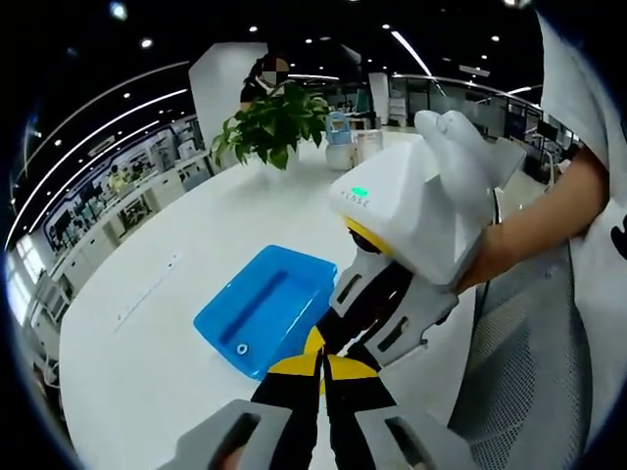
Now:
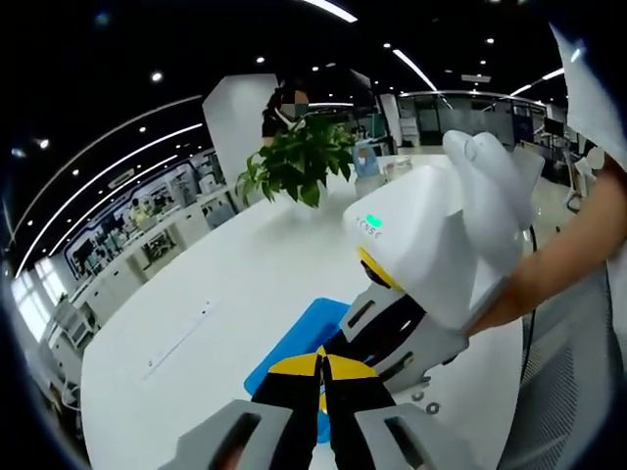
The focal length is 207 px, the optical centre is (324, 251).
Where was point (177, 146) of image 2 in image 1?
[160, 111]
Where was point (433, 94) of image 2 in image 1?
[427, 79]
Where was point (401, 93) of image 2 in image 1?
[394, 74]
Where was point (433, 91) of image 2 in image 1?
[427, 76]
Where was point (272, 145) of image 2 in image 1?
[249, 110]
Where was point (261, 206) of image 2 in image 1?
[234, 169]
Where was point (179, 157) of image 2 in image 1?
[161, 122]
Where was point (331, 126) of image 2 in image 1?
[307, 94]
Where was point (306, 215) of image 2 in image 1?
[275, 178]
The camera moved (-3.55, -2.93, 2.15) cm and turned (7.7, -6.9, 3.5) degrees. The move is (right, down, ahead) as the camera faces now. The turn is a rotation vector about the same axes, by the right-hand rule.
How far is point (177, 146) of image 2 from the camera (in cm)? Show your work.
In image 1: (160, 111)
Lens distortion: too large to triangulate
Depth ≈ 331.4 cm
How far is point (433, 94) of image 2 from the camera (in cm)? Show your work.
In image 1: (427, 79)
Lens distortion: too large to triangulate
Depth ≈ 356.6 cm
